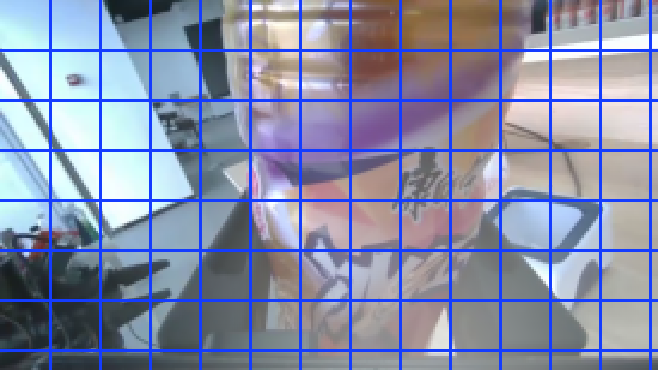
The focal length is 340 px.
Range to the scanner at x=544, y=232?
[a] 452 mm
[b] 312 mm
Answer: b
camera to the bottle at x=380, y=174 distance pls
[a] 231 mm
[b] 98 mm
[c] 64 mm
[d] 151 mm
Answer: c
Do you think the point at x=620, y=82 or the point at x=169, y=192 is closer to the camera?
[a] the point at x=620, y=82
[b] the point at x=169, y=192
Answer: a
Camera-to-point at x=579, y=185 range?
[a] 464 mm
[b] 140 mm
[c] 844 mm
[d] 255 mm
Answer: a
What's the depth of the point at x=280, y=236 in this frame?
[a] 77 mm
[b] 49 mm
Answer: a
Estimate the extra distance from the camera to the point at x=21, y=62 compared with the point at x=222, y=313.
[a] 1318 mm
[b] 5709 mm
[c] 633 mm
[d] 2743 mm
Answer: d
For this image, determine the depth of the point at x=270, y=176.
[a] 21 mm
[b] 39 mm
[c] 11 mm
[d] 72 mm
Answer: d
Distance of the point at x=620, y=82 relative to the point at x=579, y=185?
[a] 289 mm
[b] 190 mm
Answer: b
